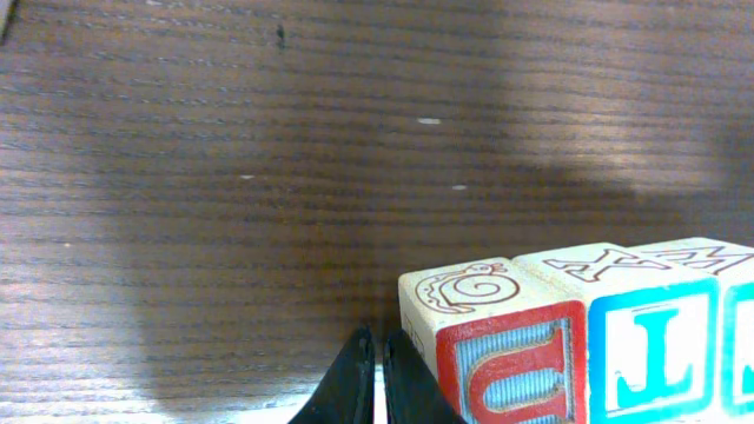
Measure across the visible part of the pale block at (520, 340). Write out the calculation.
Physical size ≈ 3.4 cm
Endpoints: (414, 342), (585, 340)
Size in pixels = √((585 − 414)² + (342 − 340)²) = 171 px
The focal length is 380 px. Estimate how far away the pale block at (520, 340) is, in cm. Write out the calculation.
Distance from the camera = focal length × physical size / size in pixels = 380 × 3.4 / 171 = 7.6 cm
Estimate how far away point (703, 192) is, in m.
0.107
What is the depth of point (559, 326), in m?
0.074
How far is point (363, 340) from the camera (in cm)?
8.4
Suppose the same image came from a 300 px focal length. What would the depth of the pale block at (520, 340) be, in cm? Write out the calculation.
Distance from the camera = focal length × physical size / size in pixels = 300 × 3.4 / 171 = 6.0 cm
